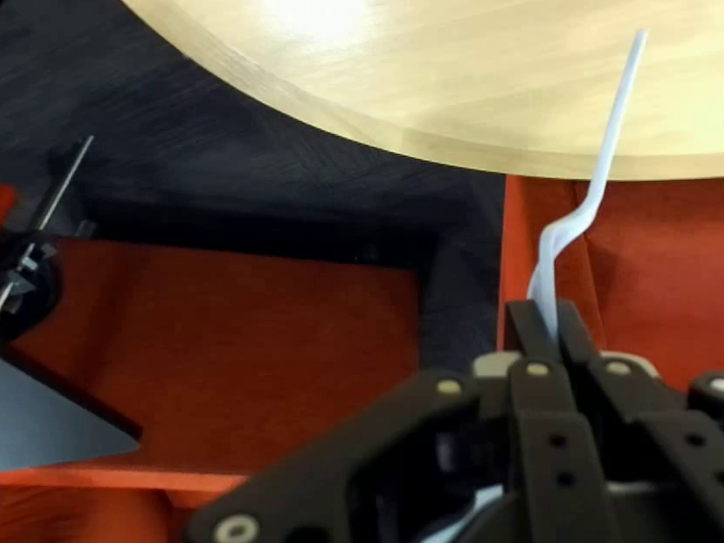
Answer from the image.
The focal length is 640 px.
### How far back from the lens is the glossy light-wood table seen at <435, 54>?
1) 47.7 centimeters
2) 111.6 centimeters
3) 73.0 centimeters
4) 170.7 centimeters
1)

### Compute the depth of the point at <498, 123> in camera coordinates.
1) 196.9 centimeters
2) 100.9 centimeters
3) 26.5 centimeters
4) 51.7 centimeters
4)

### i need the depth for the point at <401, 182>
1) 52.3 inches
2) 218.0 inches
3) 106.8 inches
1)

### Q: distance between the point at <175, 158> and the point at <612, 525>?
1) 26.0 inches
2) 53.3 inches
2)

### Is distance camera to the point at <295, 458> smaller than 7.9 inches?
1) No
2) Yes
2)

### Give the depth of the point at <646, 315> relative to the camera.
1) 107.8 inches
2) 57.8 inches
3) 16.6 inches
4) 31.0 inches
4)

